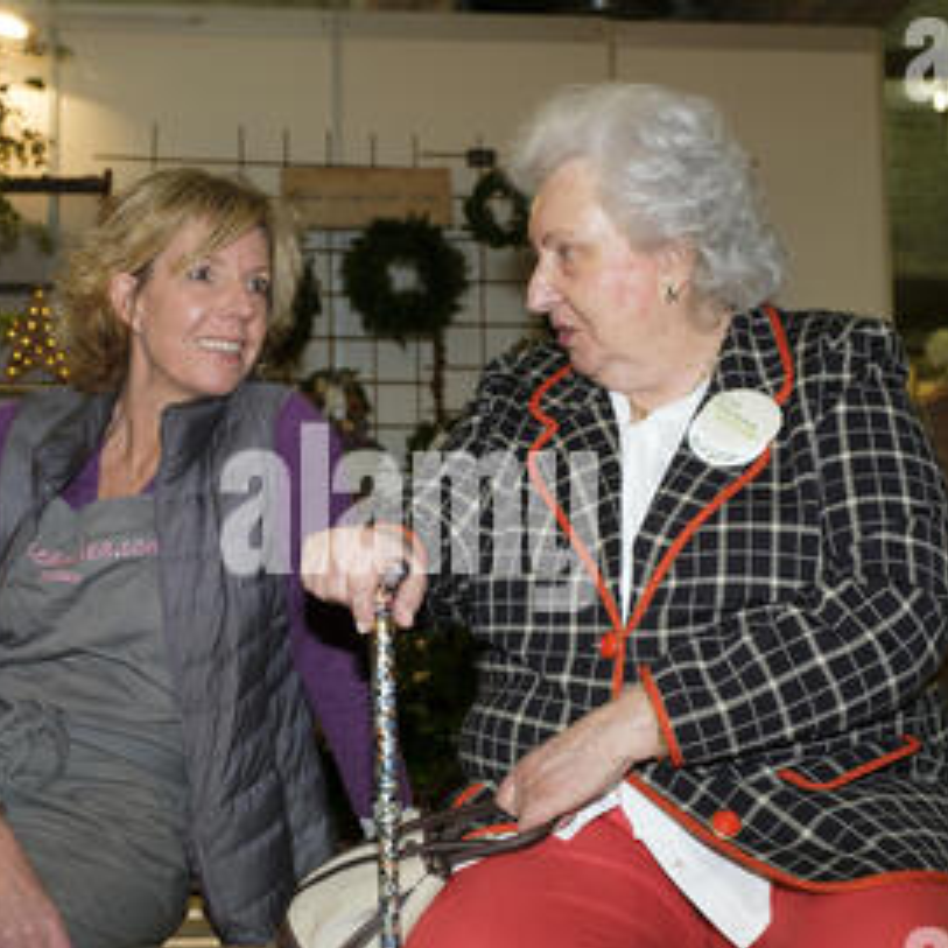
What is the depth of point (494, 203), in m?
5.129
